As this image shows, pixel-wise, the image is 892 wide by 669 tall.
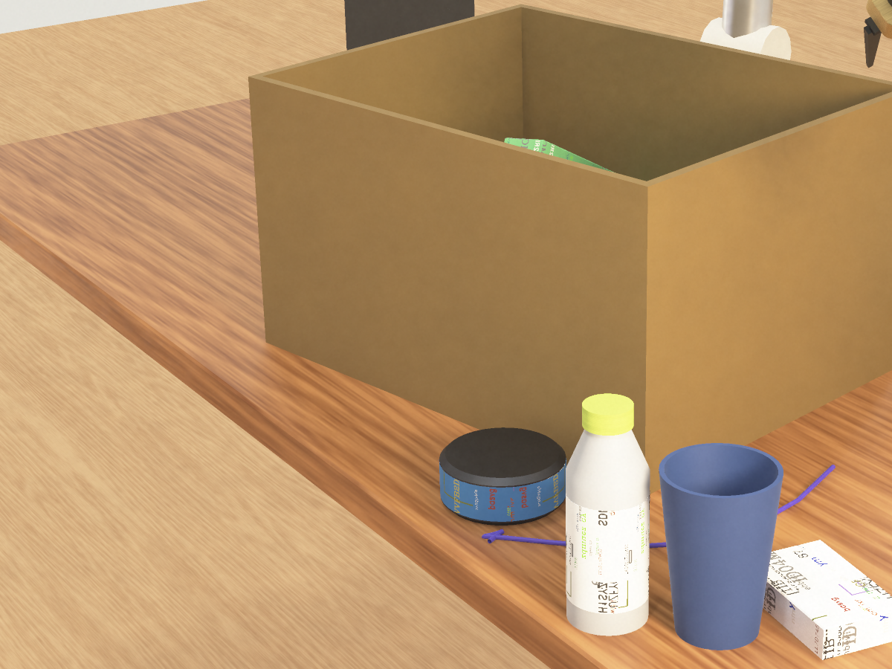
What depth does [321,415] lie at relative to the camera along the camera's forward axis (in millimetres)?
1525

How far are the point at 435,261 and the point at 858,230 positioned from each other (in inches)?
12.09

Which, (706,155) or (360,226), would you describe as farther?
(706,155)

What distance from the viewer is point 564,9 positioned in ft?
19.58

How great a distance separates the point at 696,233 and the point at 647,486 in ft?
0.73

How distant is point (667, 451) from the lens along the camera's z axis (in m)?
1.40

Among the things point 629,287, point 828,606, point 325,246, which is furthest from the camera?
point 325,246

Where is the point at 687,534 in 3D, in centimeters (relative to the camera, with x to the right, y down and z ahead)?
(13.8, 11.4, 117.8)

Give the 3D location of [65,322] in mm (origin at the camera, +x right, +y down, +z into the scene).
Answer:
(-707, -21, 3836)

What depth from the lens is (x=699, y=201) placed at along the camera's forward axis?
134.8 cm

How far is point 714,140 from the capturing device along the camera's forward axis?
1.64 meters

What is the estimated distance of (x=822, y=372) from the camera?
150.5 cm

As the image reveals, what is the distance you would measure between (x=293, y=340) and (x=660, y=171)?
0.33 meters

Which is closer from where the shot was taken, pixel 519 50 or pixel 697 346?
pixel 697 346

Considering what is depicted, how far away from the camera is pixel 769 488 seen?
1.17 metres

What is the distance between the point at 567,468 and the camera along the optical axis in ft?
3.97

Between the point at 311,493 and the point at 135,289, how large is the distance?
1.42m
